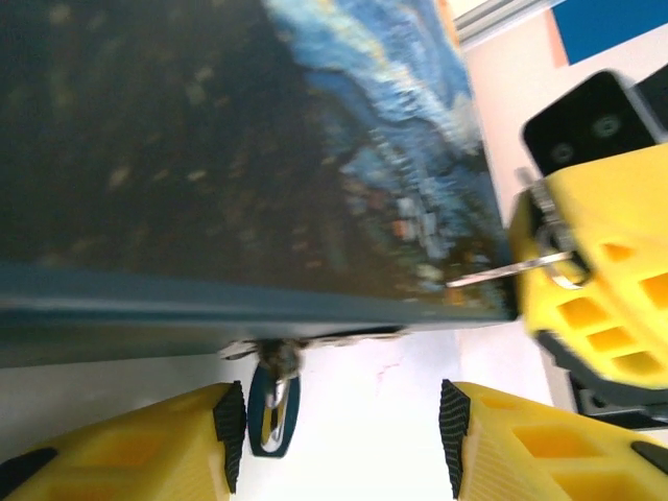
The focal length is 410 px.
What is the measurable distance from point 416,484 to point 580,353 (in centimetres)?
12.8

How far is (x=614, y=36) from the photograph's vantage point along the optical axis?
55.1 centimetres

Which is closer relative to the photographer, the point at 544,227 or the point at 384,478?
the point at 544,227

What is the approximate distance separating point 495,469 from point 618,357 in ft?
0.20

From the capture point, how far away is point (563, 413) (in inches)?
2.82

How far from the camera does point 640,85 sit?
0.513ft

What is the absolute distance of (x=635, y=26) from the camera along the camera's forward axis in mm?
539

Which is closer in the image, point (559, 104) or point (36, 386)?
point (36, 386)

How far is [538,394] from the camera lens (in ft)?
1.48

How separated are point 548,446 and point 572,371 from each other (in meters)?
0.05

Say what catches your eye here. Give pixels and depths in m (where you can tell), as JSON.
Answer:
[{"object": "thin silvery key", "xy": [509, 270], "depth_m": 0.099}, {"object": "starry-night tin", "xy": [209, 157]}, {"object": "padlock", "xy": [273, 409]}]

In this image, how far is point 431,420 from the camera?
226mm

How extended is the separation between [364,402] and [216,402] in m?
0.11

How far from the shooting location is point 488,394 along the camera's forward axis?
8.2cm

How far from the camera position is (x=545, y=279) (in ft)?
0.31

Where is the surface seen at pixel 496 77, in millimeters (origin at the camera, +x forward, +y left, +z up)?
(631, -250, 267)

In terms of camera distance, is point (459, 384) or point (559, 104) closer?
point (459, 384)

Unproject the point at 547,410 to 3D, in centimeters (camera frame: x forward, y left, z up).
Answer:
(7.3, -3.8, -2.9)
